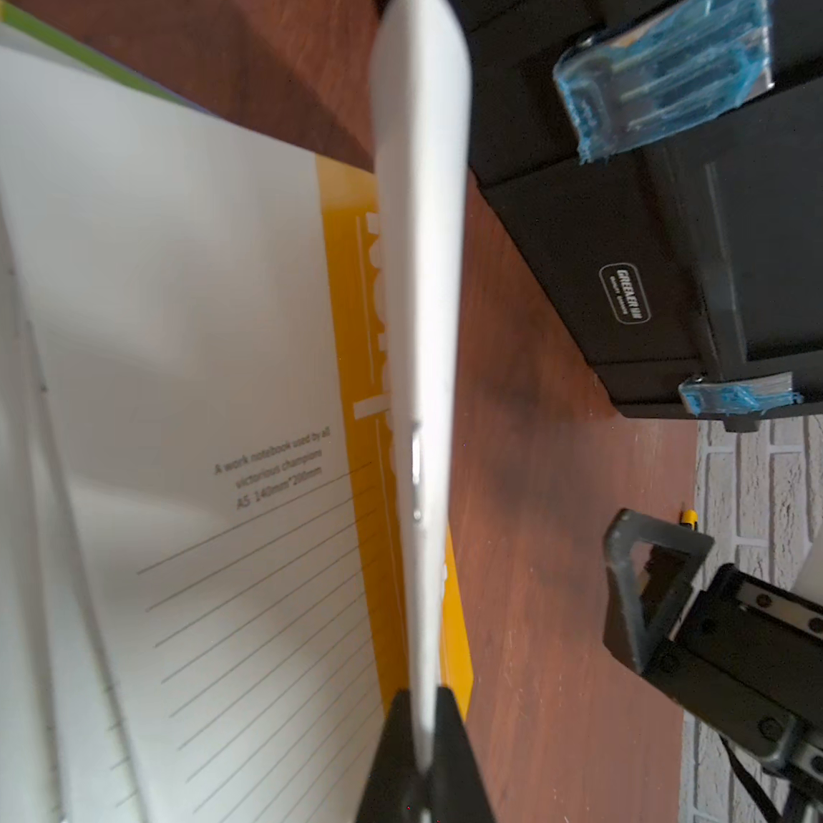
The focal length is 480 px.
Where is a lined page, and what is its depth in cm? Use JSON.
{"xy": [161, 212], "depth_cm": 12.2}
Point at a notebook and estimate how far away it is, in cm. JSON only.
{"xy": [166, 660], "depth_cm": 12.4}
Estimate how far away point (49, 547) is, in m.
0.11
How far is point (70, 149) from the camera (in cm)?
10.8
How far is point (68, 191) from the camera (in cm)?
10.7
